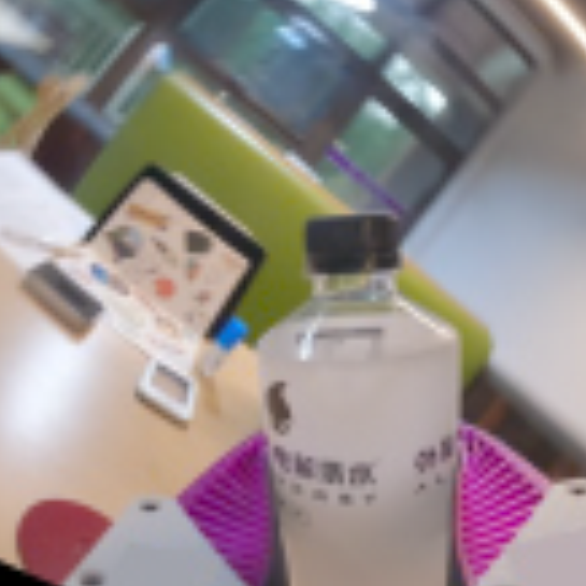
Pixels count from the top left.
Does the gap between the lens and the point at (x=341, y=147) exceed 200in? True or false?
False
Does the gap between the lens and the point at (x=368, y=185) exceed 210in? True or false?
False
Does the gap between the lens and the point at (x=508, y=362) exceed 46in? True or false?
True
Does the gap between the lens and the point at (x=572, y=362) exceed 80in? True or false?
False
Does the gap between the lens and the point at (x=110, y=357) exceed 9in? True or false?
True
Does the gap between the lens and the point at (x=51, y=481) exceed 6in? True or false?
True
